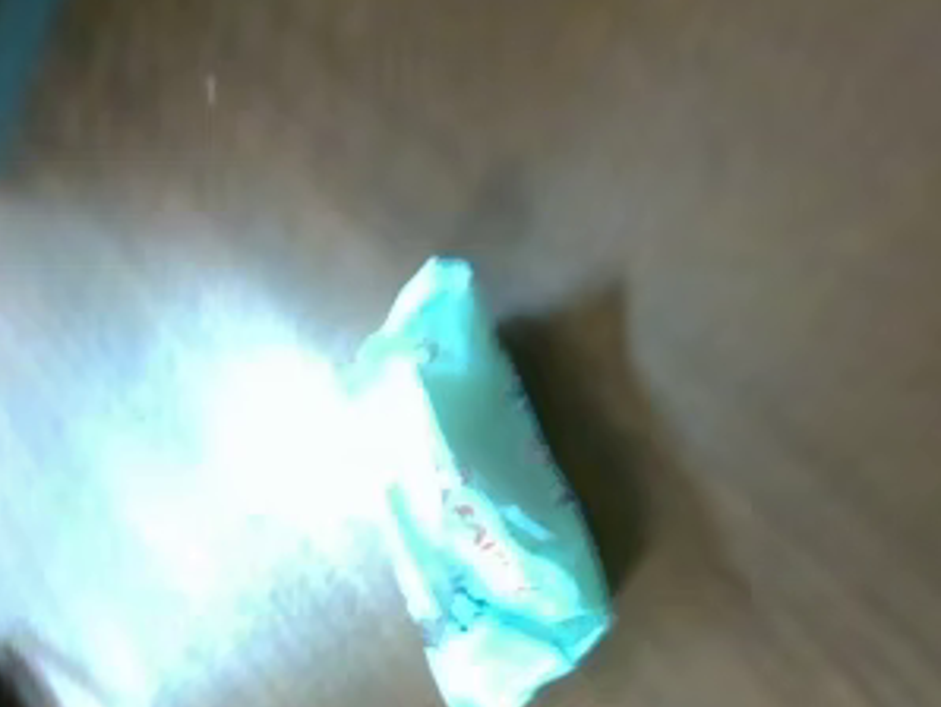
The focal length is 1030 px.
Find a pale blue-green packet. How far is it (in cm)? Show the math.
Position in the image: (481, 522)
Opposite edges: (396, 300), (542, 687)
Apparent size = √((542 − 396)² + (687 − 300)²) = 414 px
Actual size ≈ 12.2 cm
Depth = focal length × actual size ÷ apparent size = 1030 × 12.2 ÷ 414 = 30.4 cm
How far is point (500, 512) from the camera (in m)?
0.280
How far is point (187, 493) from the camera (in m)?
0.416
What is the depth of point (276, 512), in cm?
38.5
